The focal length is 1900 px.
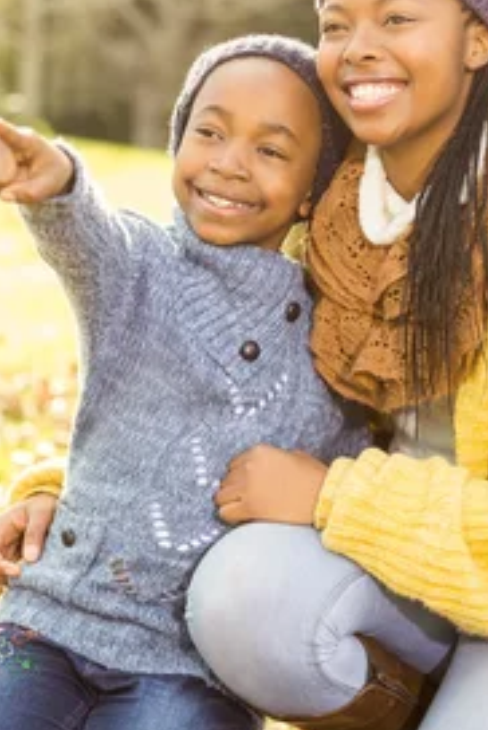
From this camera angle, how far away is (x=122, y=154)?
23384 mm

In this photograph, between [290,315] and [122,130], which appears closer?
[290,315]

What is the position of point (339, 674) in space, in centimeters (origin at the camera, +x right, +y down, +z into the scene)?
(15, 50, 310)

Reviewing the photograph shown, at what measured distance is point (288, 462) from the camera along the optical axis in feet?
10.3

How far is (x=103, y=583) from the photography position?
321 centimetres

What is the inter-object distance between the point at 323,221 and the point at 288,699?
0.80 metres

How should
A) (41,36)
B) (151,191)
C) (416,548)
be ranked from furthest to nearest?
1. (41,36)
2. (151,191)
3. (416,548)

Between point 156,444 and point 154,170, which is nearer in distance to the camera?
point 156,444

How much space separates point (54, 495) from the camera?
3.45m

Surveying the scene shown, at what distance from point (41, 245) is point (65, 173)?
0.65ft

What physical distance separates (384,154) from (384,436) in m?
0.55

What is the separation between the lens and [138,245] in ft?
10.6

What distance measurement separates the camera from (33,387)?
844 cm

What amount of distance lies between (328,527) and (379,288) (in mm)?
402

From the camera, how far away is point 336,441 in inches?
133

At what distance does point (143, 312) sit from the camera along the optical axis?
10.6 ft

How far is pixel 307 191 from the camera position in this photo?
131 inches

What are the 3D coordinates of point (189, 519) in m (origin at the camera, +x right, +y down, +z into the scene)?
(-0.09, 0.26, 3.20)

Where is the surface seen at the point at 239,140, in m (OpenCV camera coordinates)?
(-0.01, -0.38, 3.22)

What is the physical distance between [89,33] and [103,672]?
3055 cm

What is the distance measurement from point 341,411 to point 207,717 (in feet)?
1.92

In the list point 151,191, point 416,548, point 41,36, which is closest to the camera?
point 416,548

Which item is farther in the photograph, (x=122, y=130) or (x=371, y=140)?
(x=122, y=130)
